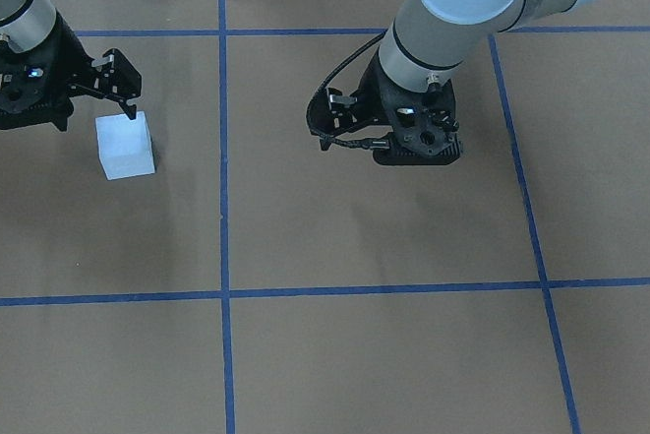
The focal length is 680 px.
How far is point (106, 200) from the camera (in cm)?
87.9
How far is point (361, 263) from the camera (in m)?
0.859
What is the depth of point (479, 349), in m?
0.818
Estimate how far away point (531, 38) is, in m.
1.020
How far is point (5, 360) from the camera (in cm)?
78.7
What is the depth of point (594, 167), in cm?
93.1
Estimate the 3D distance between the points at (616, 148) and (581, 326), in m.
0.273
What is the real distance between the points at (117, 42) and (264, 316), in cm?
45.5
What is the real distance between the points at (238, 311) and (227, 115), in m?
0.279
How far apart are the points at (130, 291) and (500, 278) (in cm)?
46.3
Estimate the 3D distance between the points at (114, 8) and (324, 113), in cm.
45.3
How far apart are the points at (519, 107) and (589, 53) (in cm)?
15.4
